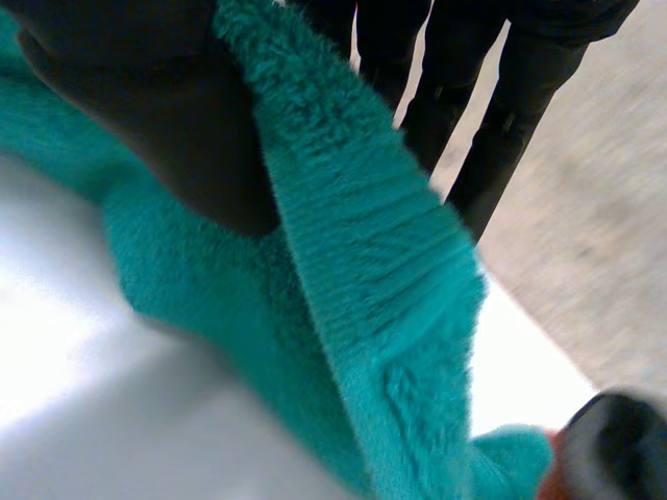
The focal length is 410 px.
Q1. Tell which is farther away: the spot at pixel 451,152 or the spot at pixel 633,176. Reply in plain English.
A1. the spot at pixel 451,152

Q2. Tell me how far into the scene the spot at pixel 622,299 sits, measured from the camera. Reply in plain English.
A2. I'd estimate 474 millimetres.

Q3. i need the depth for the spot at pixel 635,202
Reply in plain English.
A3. Around 454 millimetres.

